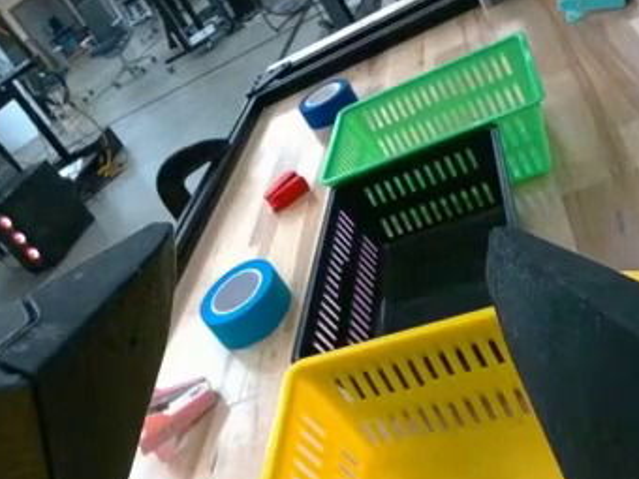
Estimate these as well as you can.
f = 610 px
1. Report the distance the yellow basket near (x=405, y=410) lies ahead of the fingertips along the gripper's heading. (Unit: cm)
roughly 11.9 cm
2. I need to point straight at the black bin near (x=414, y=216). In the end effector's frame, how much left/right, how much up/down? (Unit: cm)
7.5 cm right, 11.7 cm down
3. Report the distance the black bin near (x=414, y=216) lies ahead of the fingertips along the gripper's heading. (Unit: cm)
roughly 26.8 cm
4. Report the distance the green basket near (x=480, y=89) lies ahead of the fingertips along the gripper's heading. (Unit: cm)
roughly 35.3 cm
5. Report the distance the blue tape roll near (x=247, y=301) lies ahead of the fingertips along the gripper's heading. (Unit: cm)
roughly 25.5 cm
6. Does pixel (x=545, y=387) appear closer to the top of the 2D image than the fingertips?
no
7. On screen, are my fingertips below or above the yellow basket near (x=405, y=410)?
above
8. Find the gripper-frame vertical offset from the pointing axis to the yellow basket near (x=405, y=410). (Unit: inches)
5.6 in down
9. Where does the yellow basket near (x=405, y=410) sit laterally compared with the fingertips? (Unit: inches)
1.7 in right
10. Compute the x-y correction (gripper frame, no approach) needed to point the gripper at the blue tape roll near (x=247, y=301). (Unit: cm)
3.5 cm left, 17.4 cm down
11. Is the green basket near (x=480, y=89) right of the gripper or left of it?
right
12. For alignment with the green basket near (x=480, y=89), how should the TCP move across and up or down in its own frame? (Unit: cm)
13.7 cm right, 5.1 cm down
